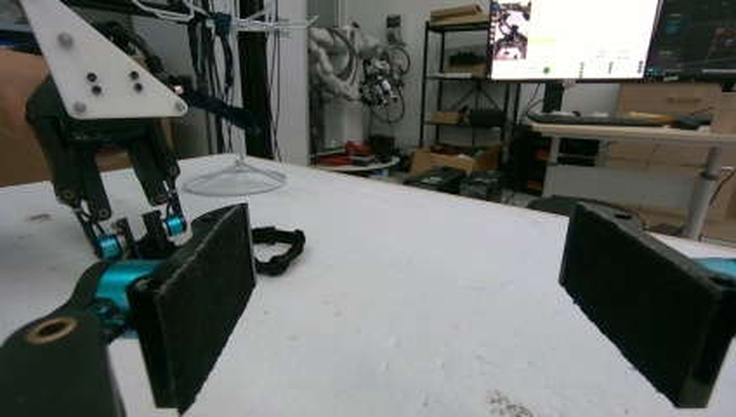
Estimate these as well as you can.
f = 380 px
- What is the depth value of the monitor at x=575, y=26?
(A) 50.7 centimetres (B) 85.9 centimetres (C) 145.7 centimetres (D) 29.9 centimetres
- C
- which is nearer, the spot at pixel x=483, y=285 or the spot at pixel x=56, y=211
(A) the spot at pixel x=56, y=211 (B) the spot at pixel x=483, y=285
- B
- How much farther from the viewer is the spot at pixel x=419, y=266 than the spot at pixel x=502, y=386?
(A) 11.6 centimetres (B) 6.7 centimetres
- A
- Is the distance from the camera to the spot at pixel x=469, y=218 greater than the distance to the spot at pixel x=434, y=42?
(A) No (B) Yes
- A
- Check whether the distance from the camera to the spot at pixel x=580, y=127 exceeds 60 centimetres.
(A) No (B) Yes
- B
